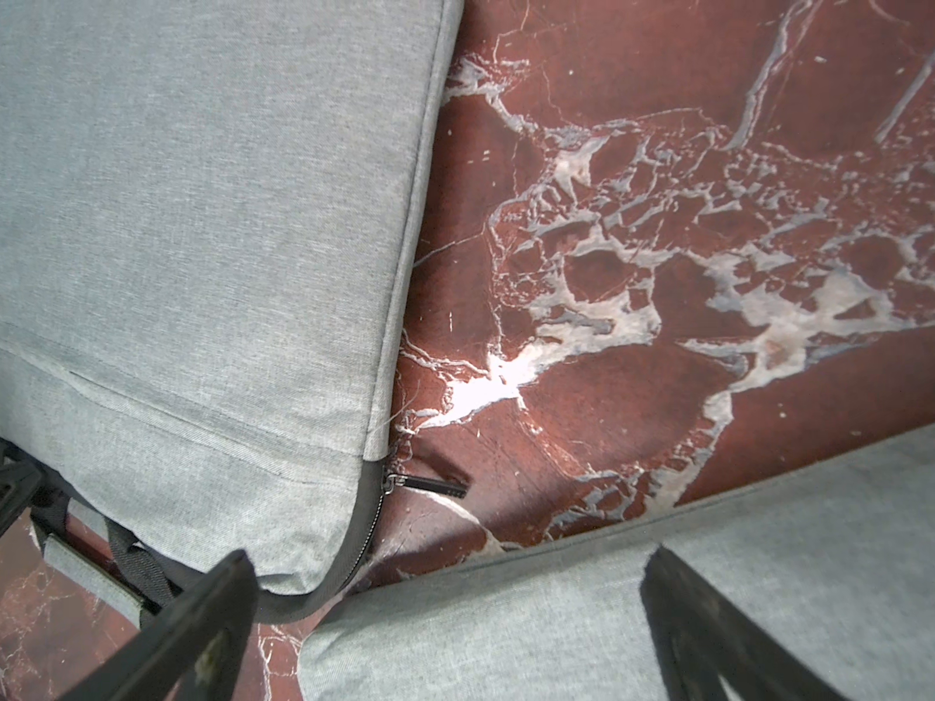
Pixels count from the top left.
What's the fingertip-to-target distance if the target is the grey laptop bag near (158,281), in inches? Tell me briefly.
7.8 in from the fingertips.
